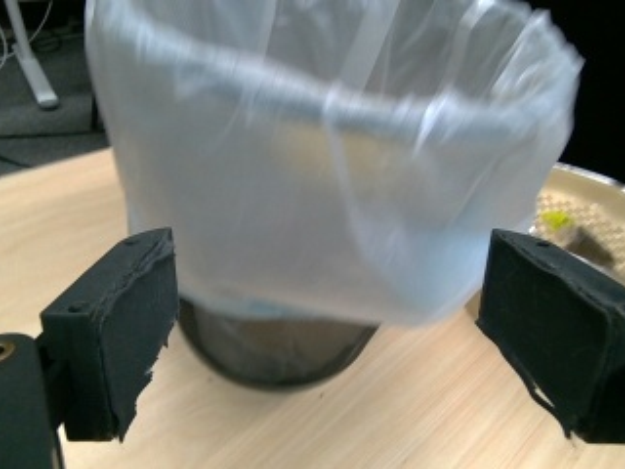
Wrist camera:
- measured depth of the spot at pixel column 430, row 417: 36 cm
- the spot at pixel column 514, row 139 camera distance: 16 cm
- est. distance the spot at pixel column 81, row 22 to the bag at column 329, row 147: 237 cm
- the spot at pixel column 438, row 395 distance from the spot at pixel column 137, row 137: 33 cm
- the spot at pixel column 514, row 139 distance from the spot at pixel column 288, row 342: 21 cm
